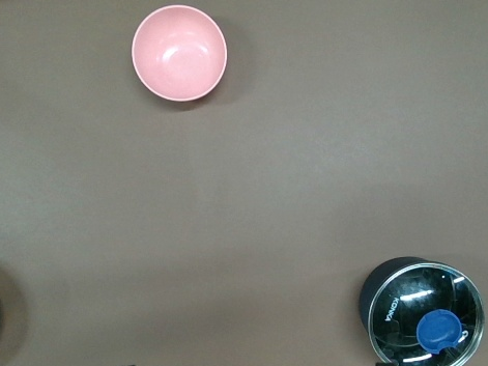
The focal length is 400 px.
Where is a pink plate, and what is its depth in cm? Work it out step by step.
Location: (179, 45)
Edges: (179, 5), (179, 101)
Size in the image = 101 - 5 = 96 px
Real size ≈ 13.0 cm
Depth = focal length × real size / size in the image = 400 × 13.0 / 96 = 54.2 cm
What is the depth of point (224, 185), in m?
0.639
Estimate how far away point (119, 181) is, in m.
0.634
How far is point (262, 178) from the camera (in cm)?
64.0
